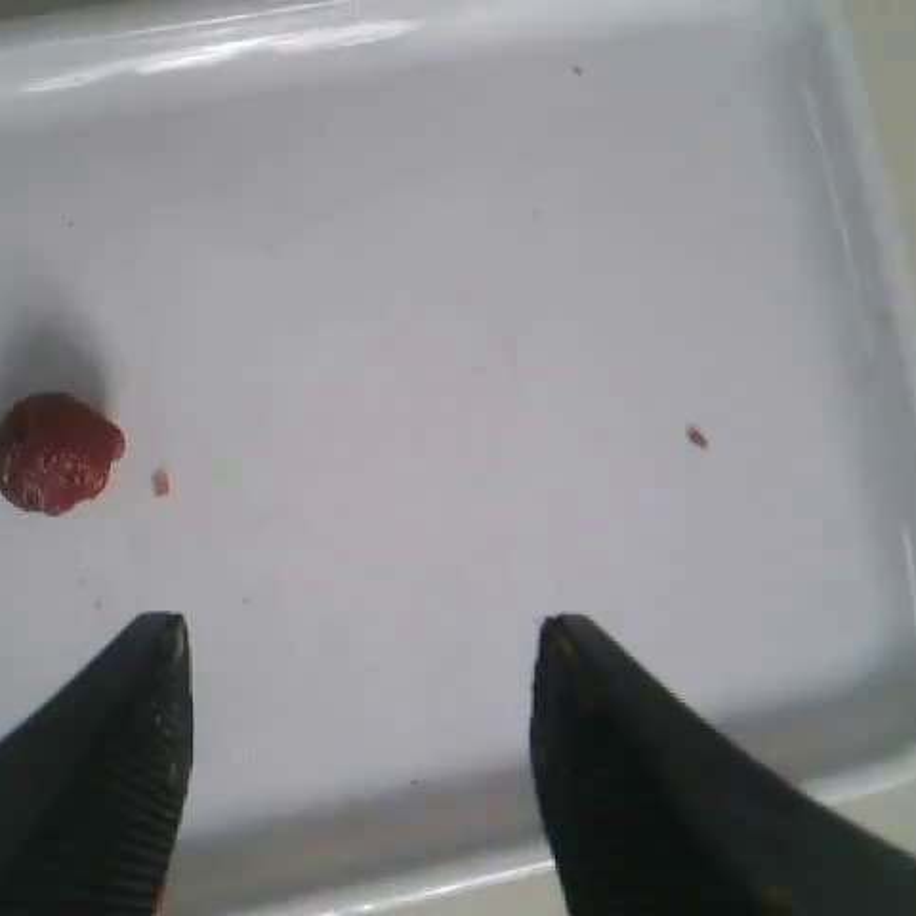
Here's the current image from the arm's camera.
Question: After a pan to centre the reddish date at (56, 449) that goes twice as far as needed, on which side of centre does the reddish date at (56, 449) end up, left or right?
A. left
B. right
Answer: B. right

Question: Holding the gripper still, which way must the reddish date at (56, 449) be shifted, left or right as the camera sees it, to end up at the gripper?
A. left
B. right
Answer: B. right

